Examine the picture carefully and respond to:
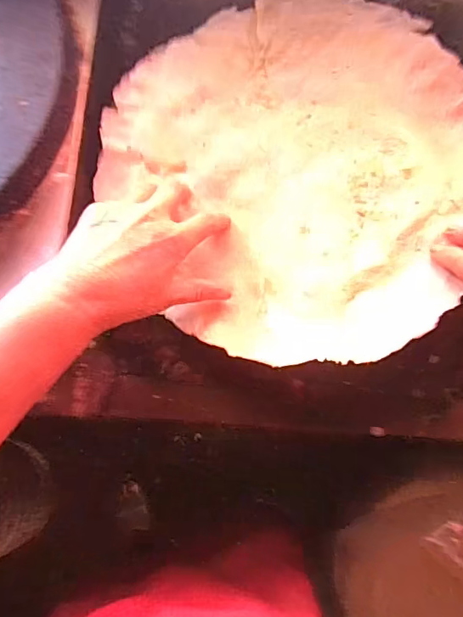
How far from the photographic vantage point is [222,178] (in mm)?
434

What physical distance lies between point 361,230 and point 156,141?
0.201 metres

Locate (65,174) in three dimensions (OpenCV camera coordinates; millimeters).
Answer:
(-144, -116, 425)

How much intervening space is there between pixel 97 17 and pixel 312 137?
0.242 meters

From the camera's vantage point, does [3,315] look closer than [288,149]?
Yes

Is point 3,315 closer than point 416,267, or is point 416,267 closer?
point 3,315

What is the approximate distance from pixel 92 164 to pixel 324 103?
21.8 centimetres

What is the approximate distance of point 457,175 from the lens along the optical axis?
40.8 cm

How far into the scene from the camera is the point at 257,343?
14.65 inches

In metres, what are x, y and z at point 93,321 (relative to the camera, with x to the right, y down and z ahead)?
(-0.090, 0.008, 0.312)

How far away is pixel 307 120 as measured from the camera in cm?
43.9

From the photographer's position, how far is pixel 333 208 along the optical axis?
0.410 metres

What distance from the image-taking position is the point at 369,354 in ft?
1.150

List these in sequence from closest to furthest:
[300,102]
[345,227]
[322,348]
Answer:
[322,348] < [345,227] < [300,102]

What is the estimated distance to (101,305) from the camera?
316 mm

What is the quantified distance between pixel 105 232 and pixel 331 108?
24.4 centimetres

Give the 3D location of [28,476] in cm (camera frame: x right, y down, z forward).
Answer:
(-44.1, 36.6, 103.8)

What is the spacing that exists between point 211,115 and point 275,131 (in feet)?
0.202

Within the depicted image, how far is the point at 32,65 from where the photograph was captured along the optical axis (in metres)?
0.428

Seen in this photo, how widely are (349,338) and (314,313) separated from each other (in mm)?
35

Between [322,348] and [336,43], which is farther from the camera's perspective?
[336,43]

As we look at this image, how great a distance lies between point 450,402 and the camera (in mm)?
473

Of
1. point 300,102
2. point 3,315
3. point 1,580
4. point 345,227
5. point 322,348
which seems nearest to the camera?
point 3,315
